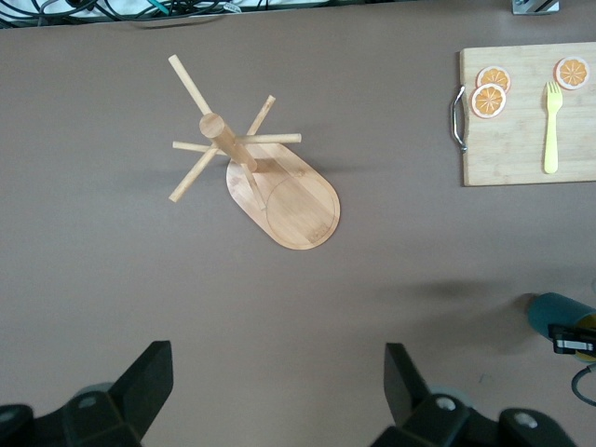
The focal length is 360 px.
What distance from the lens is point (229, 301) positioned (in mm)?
645

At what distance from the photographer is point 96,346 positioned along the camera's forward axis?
0.645 metres

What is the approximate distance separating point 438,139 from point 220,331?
1.705ft

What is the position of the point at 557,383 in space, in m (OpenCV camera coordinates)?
(0.470, 0.285, 0.655)

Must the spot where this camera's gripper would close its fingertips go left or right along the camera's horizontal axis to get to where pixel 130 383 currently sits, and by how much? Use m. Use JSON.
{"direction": "left", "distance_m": 0.046}

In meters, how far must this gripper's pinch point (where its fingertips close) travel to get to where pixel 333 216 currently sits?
0.480

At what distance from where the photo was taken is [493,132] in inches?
24.56

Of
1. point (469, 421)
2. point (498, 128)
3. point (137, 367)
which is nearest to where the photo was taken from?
point (469, 421)

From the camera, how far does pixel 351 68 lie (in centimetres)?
63.5

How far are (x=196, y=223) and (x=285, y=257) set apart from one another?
17.0 cm

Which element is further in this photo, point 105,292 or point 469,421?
point 105,292

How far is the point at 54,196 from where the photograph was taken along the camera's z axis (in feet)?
2.086

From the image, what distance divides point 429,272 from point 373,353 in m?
0.177

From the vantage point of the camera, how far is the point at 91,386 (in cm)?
64.7

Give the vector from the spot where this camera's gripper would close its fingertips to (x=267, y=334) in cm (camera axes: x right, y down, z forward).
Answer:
(-4.9, 13.0, 48.4)

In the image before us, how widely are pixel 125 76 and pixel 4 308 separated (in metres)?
0.467

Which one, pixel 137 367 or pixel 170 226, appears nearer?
pixel 137 367

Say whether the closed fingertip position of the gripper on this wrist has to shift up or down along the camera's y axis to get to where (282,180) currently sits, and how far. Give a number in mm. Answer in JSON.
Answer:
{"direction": "up", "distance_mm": 144}

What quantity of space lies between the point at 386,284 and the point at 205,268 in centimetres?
32.4

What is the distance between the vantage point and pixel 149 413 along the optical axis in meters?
0.130

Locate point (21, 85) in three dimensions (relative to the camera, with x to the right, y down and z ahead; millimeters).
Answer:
(-490, -250, 630)

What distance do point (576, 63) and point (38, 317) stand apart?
1.046m

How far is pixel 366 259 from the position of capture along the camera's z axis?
0.645 m

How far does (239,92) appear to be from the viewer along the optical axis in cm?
63.5

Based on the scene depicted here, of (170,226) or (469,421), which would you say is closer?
(469,421)

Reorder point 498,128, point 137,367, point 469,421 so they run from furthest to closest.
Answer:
point 498,128 → point 137,367 → point 469,421

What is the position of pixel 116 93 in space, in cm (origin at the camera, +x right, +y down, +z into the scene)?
(-32.5, -23.6, 63.3)
